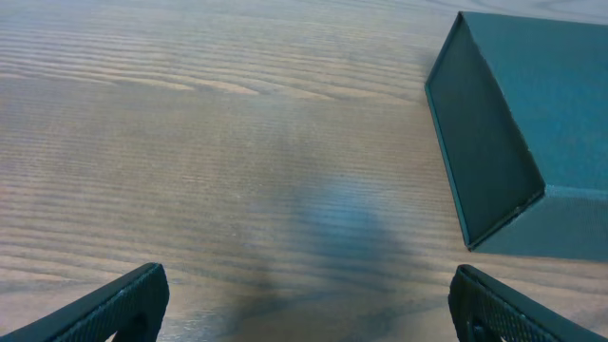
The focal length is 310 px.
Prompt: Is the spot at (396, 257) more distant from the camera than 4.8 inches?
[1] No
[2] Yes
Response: 2

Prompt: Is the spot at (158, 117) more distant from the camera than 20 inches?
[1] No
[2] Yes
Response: 1

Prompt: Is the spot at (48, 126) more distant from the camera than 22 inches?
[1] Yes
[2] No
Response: 2

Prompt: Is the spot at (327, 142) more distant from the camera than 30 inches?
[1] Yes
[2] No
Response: 2

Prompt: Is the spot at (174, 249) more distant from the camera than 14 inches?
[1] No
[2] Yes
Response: 1

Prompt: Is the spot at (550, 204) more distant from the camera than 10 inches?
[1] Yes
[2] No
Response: 2

